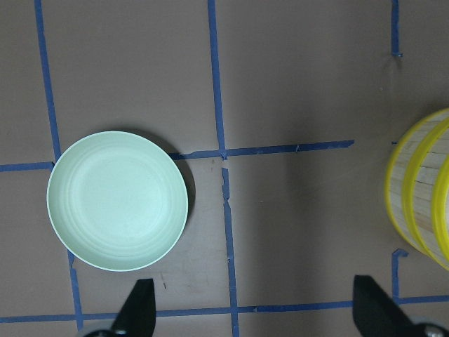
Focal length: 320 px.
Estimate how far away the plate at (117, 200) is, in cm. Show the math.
Physical size ≈ 19.9 cm
Edge pixels: (46, 201), (187, 201)
Size in pixels = 187 - 46 = 141 px
Depth = focal length × physical size / size in pixels = 320 × 19.9 / 141 = 45.2 cm
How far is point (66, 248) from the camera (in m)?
0.49
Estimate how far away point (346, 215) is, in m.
0.47
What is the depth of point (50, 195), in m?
0.46
